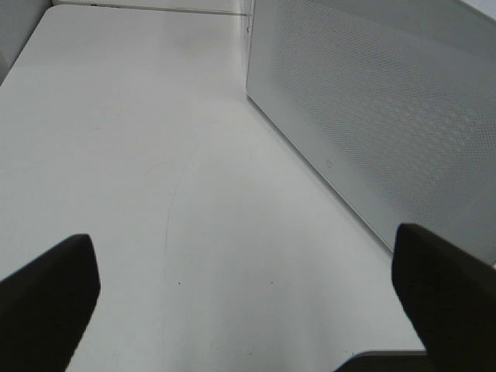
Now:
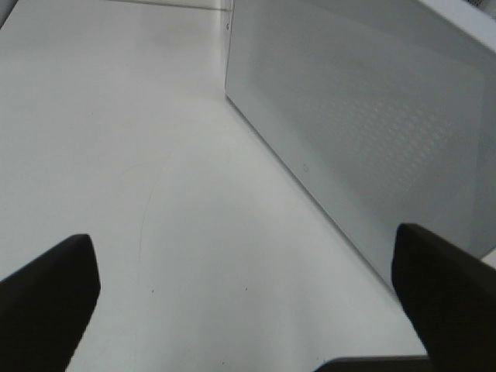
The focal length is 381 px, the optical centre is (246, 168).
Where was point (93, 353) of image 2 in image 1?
[121, 343]
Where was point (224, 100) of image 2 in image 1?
[245, 100]
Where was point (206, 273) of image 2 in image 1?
[228, 269]
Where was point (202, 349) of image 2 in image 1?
[225, 342]
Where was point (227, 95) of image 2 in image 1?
[248, 95]
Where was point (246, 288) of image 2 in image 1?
[267, 284]
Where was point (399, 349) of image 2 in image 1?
hidden
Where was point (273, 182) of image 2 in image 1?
[294, 181]
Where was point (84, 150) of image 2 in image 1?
[110, 150]
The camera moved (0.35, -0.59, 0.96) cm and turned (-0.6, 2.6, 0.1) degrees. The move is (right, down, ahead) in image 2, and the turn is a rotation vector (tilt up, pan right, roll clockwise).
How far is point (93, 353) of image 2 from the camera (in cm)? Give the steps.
Match in image 1: (121, 343)
Lens distortion: small
Corrected for the turn = (121, 343) rotated by (0.6, -2.6, -0.1) degrees = (103, 341)
Parallax in y = 341 − 353 = -12 px
Pixels from centre = 341 − 168 = 173 px
Depth = (focal length × move down − pixels from centre × move ahead) / parallax = (381 × (-0.59) − 173 × 0.96) / (-12) = (-224.79 − 166.08) / (-12) = -390.87 / (-12) = 32.6 cm
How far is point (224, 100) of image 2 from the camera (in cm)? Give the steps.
Match in image 1: (245, 100)
Lens distortion: small
Corrected for the turn = (245, 100) rotated by (0.6, -2.6, -0.1) degrees = (228, 96)
Parallax in x = 228 − 224 = 4 px, too small to triangulate
Depth by eye ≈ 54.6 cm
